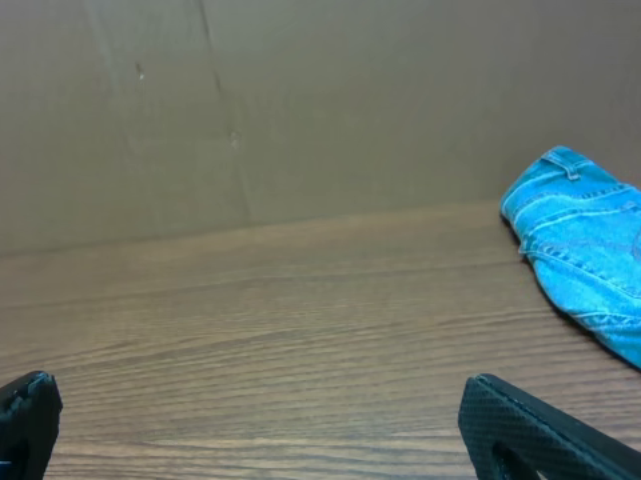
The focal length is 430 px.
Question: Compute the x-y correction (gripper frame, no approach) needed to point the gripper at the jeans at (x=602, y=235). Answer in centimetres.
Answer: 32.2 cm right / 9.4 cm down.

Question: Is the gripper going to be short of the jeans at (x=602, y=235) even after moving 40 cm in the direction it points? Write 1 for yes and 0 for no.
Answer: 0

